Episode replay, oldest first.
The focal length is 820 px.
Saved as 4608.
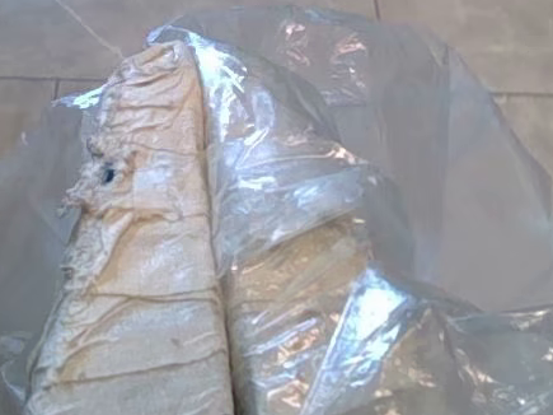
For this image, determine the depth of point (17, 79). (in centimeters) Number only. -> 98.2
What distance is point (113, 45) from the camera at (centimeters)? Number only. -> 102.7
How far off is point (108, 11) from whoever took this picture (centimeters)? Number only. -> 106.5
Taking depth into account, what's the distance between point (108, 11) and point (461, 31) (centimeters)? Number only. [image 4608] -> 46.1
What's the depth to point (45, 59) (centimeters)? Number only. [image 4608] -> 100.6
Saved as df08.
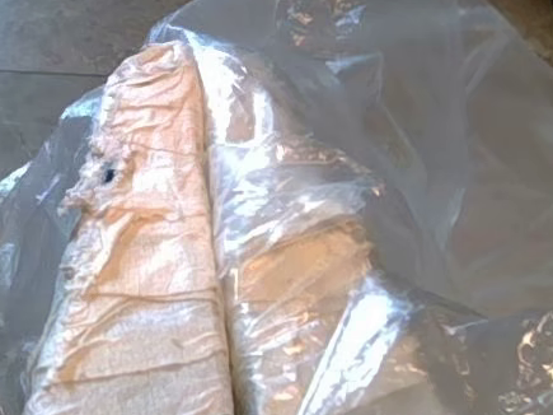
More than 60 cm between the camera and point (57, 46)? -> Yes.
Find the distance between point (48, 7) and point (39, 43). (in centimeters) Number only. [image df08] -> 6.9
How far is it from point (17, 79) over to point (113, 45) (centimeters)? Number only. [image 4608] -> 13.2
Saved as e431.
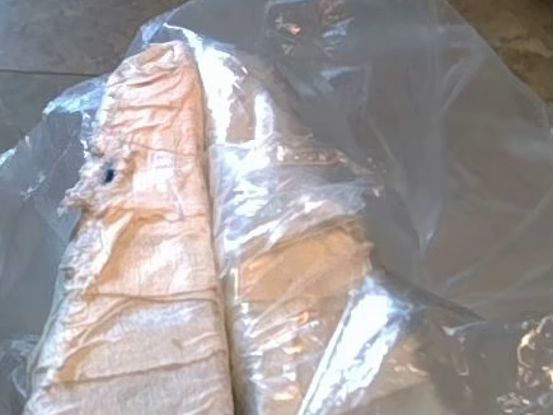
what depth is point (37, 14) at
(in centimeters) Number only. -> 105.8
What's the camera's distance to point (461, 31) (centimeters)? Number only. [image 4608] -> 110.2
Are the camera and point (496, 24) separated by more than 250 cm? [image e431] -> No.
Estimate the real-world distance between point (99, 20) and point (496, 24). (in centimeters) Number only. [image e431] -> 52.2
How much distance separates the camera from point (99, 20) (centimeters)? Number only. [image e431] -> 106.6
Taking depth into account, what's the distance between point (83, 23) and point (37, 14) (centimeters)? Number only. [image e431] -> 6.6
